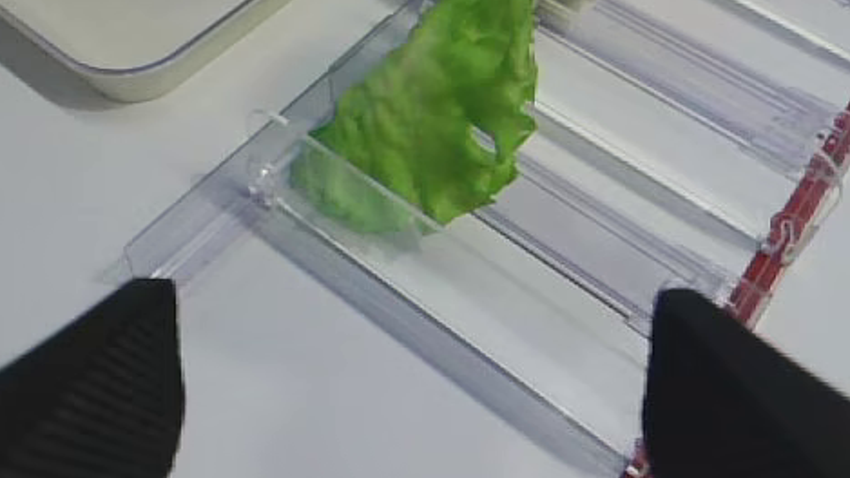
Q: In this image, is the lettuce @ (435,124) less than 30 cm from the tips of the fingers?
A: yes
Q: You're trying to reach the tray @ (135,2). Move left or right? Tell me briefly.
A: My answer: left.
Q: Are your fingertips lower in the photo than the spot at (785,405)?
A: No.
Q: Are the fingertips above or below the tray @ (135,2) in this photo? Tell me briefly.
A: In the photo, the fingertips are below the tray @ (135,2).
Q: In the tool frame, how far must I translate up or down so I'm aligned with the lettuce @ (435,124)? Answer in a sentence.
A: The gripper should go 3.4 cm down.
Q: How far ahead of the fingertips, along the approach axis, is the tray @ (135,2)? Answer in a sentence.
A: It's 28.0 cm.
